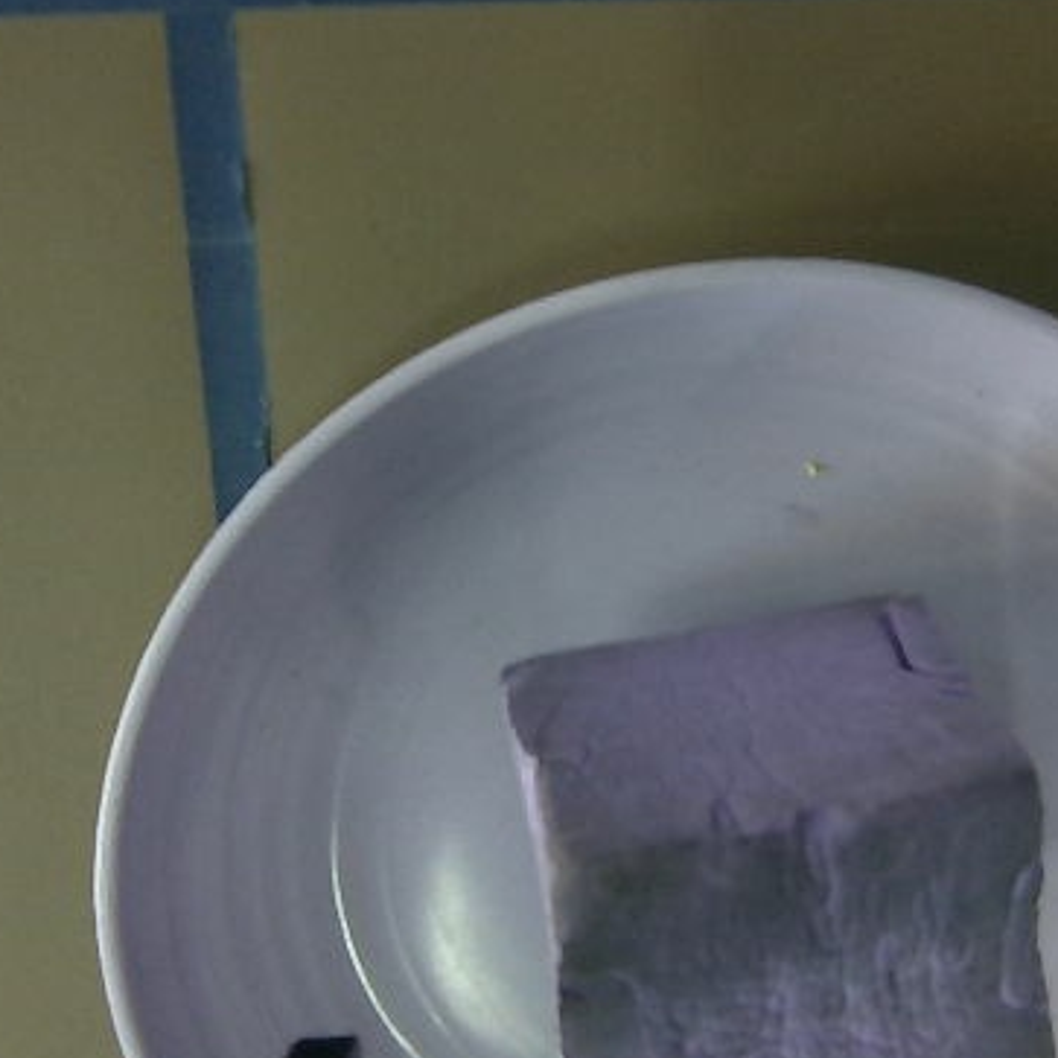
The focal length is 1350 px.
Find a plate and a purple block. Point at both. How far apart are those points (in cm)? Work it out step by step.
Plate: pixel (698, 444), depth ≈ 20.6 cm
Purple block: pixel (788, 823), depth ≈ 15.7 cm
Difference across the image ≈ 5.0 cm
Depth difference = 20.6 − 15.7 = 4.9 cm
Distance = √(difference across the image² + depth difference²) = √(5.0² + 4.9²) = 7.0 cm
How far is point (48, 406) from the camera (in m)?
0.207
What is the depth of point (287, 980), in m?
0.221
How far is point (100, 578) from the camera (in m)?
0.214
